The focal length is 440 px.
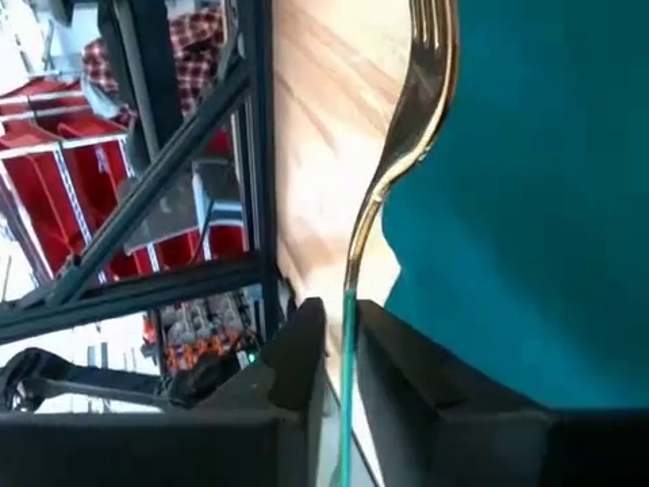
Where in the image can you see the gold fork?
[409,122]

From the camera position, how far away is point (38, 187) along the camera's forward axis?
79.80 inches

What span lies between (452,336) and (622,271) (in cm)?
7.5

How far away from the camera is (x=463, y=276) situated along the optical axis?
15.4cm

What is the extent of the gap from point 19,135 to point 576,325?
2390 mm

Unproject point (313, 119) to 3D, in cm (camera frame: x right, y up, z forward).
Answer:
(-0.8, 8.3, 29.6)

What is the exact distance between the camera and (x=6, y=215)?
2.048 m

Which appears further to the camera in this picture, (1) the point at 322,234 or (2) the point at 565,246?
(1) the point at 322,234

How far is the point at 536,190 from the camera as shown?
118 mm

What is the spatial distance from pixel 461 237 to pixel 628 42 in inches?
2.83

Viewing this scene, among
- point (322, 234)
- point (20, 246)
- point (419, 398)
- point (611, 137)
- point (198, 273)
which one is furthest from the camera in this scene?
point (20, 246)

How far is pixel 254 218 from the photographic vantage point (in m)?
0.454

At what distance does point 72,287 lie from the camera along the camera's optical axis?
413 mm

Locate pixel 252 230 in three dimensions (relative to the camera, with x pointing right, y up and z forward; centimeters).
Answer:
(-7.9, 1.4, 47.2)

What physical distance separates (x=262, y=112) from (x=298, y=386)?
1.139 feet

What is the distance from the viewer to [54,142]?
1957 millimetres

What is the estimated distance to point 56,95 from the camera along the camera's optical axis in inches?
76.47

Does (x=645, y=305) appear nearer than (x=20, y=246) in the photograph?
Yes
